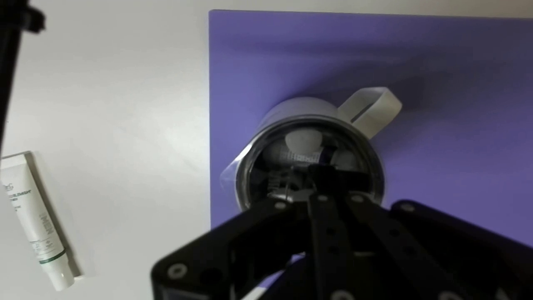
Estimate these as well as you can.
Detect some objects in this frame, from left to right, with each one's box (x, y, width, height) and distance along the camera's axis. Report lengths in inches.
1. white cream tube: [0, 154, 74, 137]; 11.4 in
2. purple mat: [209, 11, 324, 234]; 10.2 in
3. white mug: [259, 87, 143, 52]; 6.9 in

